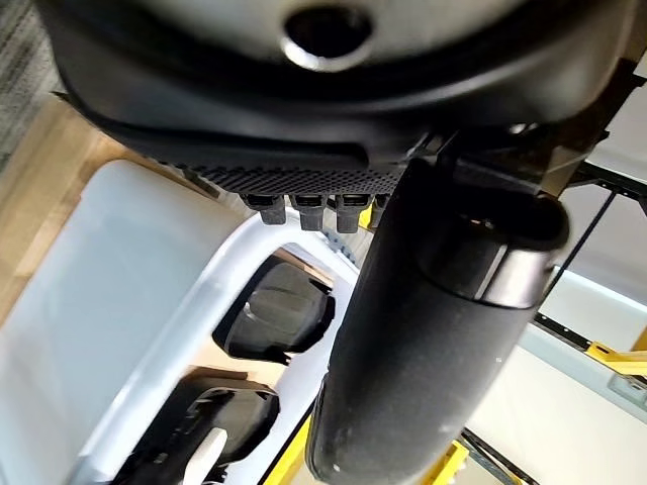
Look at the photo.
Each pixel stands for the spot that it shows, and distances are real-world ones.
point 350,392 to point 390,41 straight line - 8.1 centimeters
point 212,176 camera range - 8.1 centimeters
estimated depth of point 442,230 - 6.2 centimeters
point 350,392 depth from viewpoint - 8.6 centimeters
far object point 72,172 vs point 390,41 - Point 72,172
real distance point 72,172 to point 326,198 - 50.6 centimeters
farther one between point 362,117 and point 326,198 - Point 326,198
